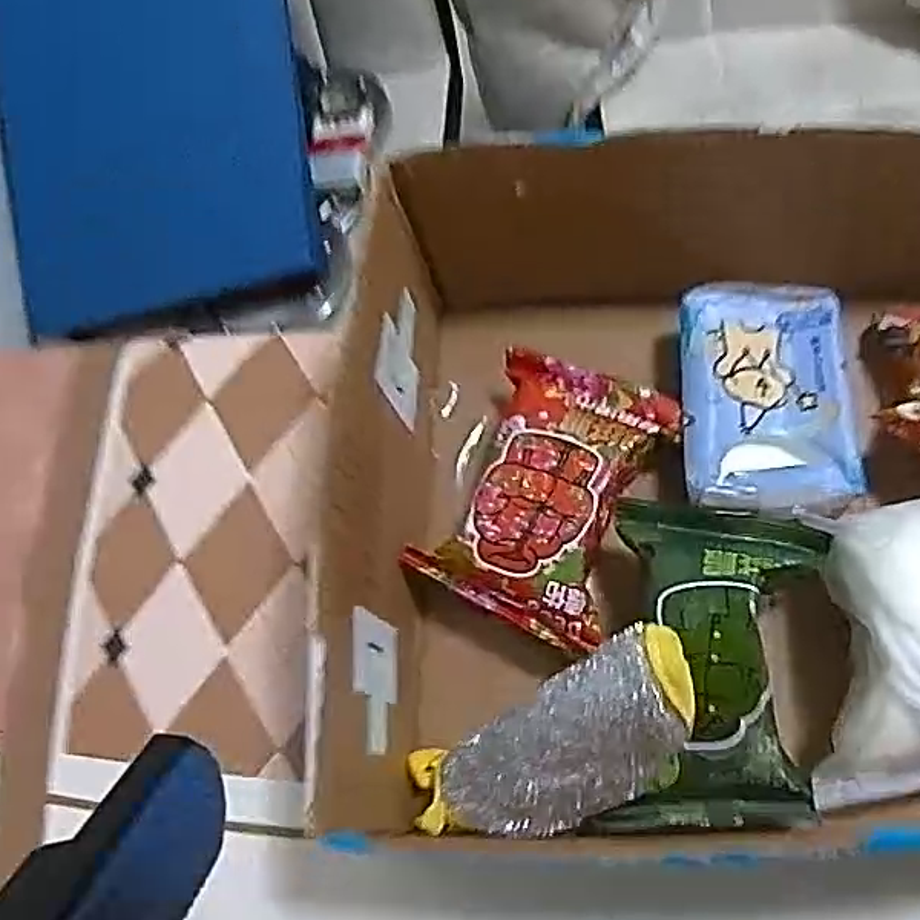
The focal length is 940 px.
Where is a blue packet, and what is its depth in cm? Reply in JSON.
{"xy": [768, 442], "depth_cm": 37.1}
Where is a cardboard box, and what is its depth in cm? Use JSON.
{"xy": [572, 255], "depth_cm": 40.0}
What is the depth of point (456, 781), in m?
0.323
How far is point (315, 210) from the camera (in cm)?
81.6
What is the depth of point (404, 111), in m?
0.926
